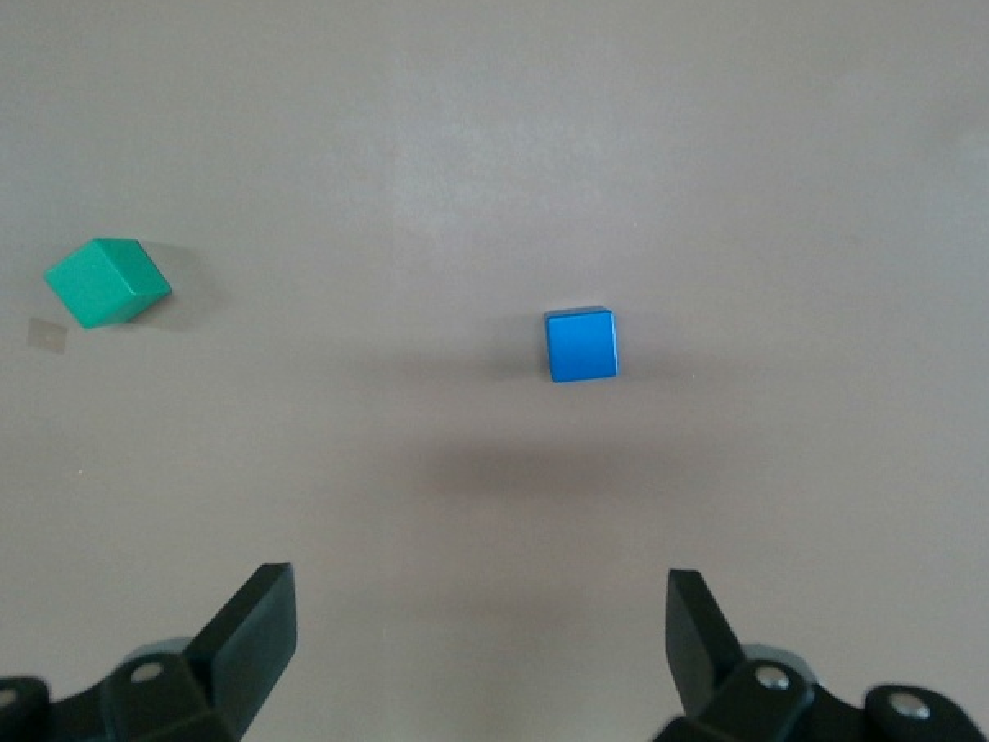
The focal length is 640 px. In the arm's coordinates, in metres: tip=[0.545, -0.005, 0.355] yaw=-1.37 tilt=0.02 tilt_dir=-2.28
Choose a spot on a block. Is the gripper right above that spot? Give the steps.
Block: at (107, 282)
Where the gripper would land: (505, 367)
Gap right in the image ≈ -0.285 m
Gap up in the image ≈ 0.075 m
Image right, in the arm's axes = (cos(yaw), sin(yaw)) = (cos(-1.37), sin(-1.37)) = (0.199, -0.980)
Image up, in the arm's axes = (-sin(yaw), cos(yaw)) = (0.980, 0.199)
Move = gap right × image right + gap up × image up = -0.285 × (0.199, -0.980) + 0.075 × (0.980, 0.199) = (0.017, 0.294) m
New position = tip + move = (0.545, -0.005) + (0.017, 0.294) = (0.562, 0.289) m
Length of the move = √(0.017² + 0.294²) = 0.294 m
Lined up (within 0.02 m)? 0.294 ≥ 0.02, so no
